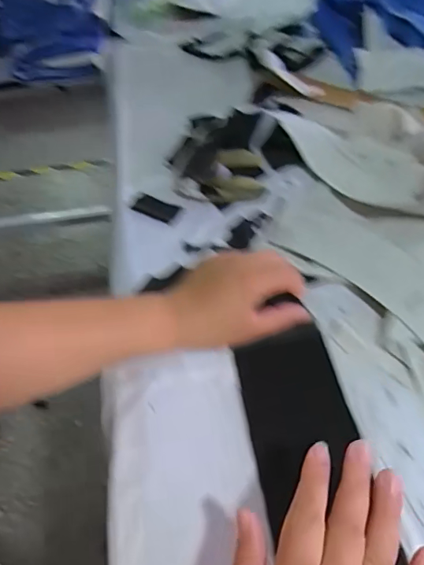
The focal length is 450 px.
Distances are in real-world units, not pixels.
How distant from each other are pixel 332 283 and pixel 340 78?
37.3cm

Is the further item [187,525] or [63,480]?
[63,480]

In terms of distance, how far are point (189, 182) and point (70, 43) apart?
556 mm

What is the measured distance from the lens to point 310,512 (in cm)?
24.7

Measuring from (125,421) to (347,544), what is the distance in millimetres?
181

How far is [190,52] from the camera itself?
738 mm

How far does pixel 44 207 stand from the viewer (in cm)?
184.4

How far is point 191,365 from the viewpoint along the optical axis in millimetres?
378

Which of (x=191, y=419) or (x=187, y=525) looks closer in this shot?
(x=187, y=525)

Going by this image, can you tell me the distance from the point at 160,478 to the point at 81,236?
1444mm

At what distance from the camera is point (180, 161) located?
522 millimetres

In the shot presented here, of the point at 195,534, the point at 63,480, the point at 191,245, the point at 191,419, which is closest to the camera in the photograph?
the point at 195,534

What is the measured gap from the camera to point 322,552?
233 mm

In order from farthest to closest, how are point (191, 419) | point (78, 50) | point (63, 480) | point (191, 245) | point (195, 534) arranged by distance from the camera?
point (63, 480) → point (78, 50) → point (191, 245) → point (191, 419) → point (195, 534)

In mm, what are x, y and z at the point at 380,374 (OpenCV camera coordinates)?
(134, 74, 361)

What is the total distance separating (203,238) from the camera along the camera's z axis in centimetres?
46.5

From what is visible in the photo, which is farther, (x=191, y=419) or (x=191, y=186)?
(x=191, y=186)

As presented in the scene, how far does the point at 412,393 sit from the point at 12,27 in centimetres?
90.2

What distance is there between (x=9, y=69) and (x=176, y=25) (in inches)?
13.15

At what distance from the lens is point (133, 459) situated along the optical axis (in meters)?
0.336

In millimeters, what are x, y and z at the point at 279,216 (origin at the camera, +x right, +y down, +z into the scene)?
(72, -71, 482)

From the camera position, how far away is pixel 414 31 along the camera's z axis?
0.639m

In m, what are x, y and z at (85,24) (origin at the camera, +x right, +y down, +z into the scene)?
(-0.243, -0.496, 0.868)
